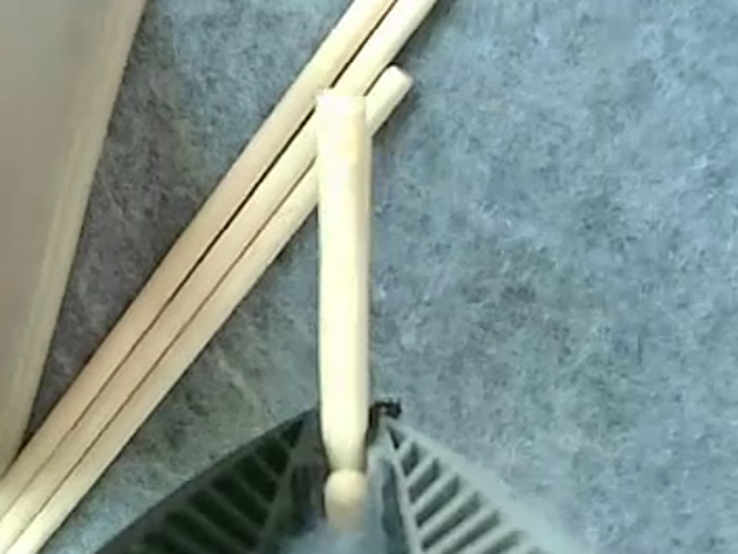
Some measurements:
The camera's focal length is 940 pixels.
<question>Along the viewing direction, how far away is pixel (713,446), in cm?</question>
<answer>approx. 19.2 cm</answer>
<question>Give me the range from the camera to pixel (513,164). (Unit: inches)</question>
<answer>approx. 7.1 in</answer>
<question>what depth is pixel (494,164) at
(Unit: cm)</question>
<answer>approx. 18.2 cm</answer>
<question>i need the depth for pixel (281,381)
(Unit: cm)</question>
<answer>approx. 20.3 cm</answer>
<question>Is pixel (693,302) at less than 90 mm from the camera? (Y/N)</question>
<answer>N</answer>
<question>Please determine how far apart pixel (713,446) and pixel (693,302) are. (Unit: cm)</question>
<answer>approx. 3.1 cm</answer>
